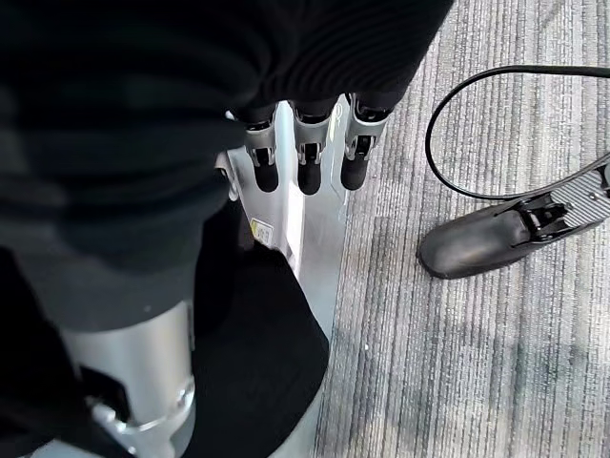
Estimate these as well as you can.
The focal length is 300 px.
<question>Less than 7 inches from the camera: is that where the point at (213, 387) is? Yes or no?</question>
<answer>Yes</answer>
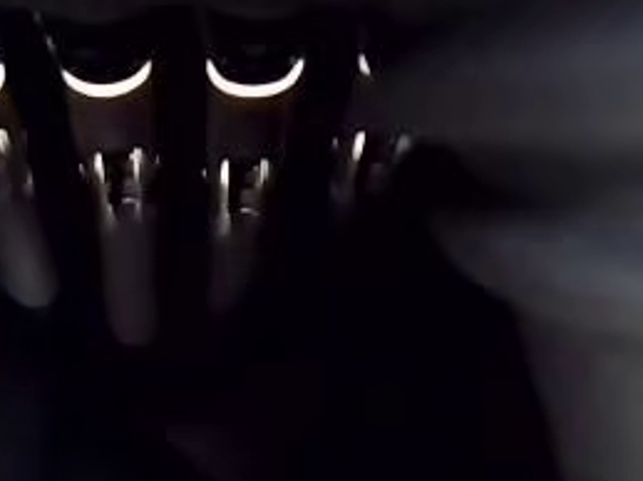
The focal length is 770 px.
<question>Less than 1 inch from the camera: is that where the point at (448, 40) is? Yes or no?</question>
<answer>No</answer>
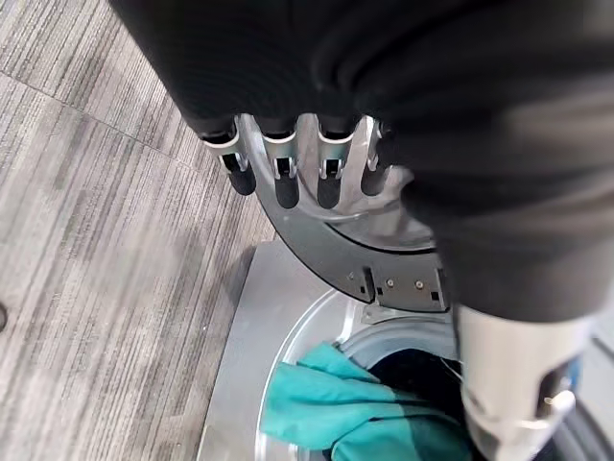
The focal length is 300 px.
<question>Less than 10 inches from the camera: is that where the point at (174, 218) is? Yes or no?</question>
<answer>No</answer>
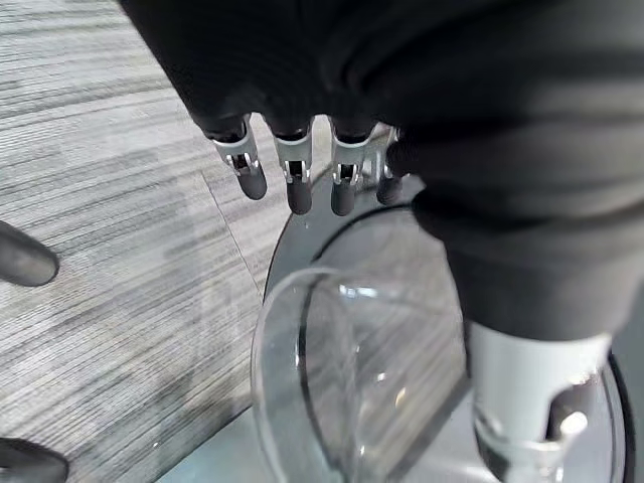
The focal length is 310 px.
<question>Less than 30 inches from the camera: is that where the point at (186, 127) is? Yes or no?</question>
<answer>Yes</answer>
